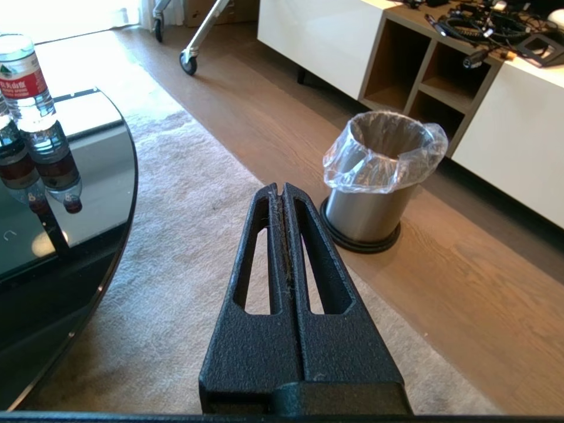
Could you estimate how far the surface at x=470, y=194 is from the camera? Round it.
Roughly 129 cm from the viewpoint.
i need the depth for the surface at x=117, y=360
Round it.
78 cm.
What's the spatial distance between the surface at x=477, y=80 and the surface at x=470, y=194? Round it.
I get 35 cm.
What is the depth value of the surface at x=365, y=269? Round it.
102 cm from the camera.
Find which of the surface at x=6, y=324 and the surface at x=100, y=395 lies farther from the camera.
The surface at x=100, y=395 is the more distant one.
